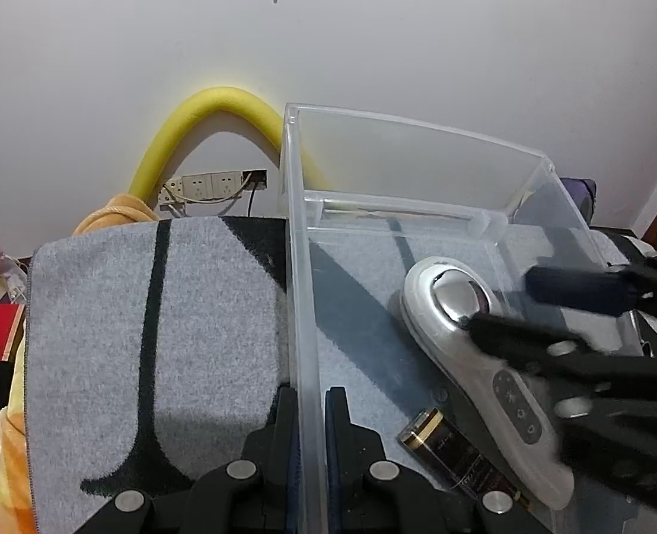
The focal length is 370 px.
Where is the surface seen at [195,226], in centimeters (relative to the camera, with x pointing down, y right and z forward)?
(-2.5, -7.7, 20.1)

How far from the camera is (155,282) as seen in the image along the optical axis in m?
0.176

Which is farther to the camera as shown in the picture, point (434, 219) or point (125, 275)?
point (434, 219)

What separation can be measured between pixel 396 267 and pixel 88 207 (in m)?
1.073

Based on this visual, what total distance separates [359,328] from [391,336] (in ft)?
0.057

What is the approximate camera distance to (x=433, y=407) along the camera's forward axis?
0.163m

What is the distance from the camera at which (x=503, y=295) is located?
0.215m

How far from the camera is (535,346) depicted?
0.110m

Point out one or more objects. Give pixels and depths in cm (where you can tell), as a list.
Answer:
- grey blanket (197, 328): 16.7 cm
- clear plastic box (297, 292)
- black-and-gold battery (458, 455): 13.9 cm

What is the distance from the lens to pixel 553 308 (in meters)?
0.182

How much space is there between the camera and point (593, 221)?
4.889ft

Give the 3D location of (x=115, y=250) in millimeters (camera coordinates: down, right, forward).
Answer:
(-12, -119, 179)

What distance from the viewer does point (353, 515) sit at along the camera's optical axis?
6.3 centimetres

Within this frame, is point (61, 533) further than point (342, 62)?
No

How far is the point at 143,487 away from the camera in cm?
11.7

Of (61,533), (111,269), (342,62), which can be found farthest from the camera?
(342,62)

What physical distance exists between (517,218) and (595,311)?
10.1 cm

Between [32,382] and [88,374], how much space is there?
38 mm
